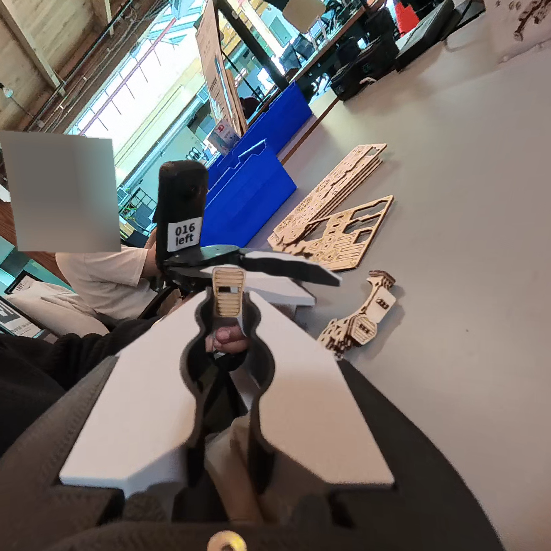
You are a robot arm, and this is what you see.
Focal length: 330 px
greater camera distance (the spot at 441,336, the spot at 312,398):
spot at 441,336
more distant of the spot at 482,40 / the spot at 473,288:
spot at 482,40
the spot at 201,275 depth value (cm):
27
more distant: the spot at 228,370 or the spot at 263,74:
spot at 263,74
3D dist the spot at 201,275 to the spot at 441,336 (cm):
17
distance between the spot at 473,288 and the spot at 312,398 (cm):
17
